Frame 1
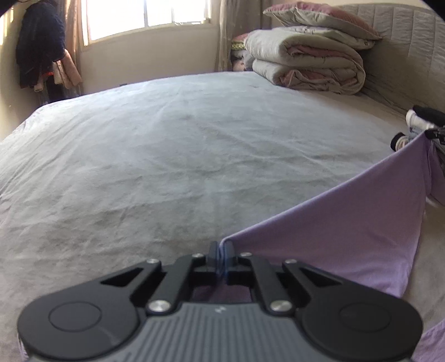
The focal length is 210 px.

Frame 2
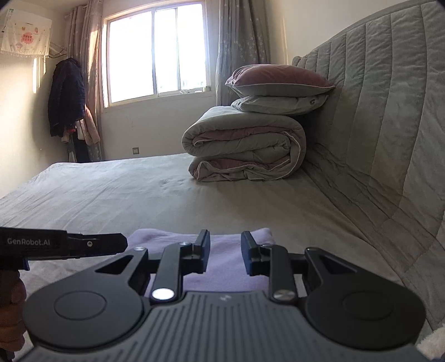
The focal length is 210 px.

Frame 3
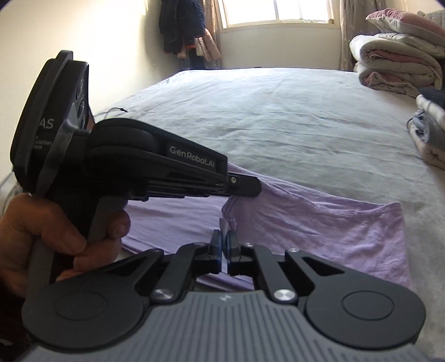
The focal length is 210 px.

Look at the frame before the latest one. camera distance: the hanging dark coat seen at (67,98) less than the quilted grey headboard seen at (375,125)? No
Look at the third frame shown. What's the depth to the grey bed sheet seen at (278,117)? It's roughly 49.1 centimeters from the lens.
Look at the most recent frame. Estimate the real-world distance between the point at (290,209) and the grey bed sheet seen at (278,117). Around 36.2 centimeters.
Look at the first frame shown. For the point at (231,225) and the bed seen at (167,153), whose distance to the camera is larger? I think the bed seen at (167,153).
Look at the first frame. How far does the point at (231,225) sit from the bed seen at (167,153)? That's roughly 18.5 centimeters.
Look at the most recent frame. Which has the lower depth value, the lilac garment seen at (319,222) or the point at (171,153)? I'd say the point at (171,153).
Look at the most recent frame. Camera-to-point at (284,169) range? It's about 31.1 centimeters away.
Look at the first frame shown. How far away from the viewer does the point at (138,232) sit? It's 20.2 centimeters away.
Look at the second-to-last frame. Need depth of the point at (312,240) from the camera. Roughly 35.6 centimeters from the viewpoint.
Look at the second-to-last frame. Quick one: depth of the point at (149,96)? I'd estimate 220.5 centimeters.
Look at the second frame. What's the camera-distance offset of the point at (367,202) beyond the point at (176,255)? About 32.7 centimeters further away.
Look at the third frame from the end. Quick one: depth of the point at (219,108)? That's 51.6 centimeters.
